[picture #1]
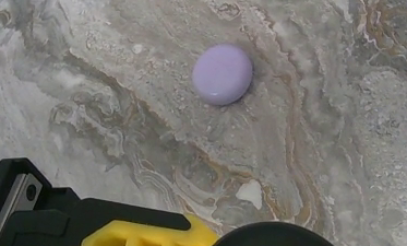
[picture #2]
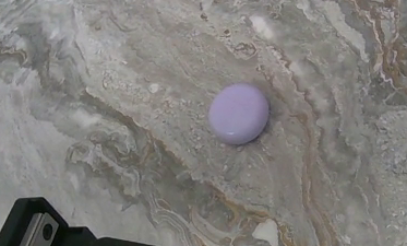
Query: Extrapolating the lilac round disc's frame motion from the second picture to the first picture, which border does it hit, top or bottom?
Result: top
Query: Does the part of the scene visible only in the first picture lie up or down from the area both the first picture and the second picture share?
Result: down
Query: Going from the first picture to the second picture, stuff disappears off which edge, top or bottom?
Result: bottom
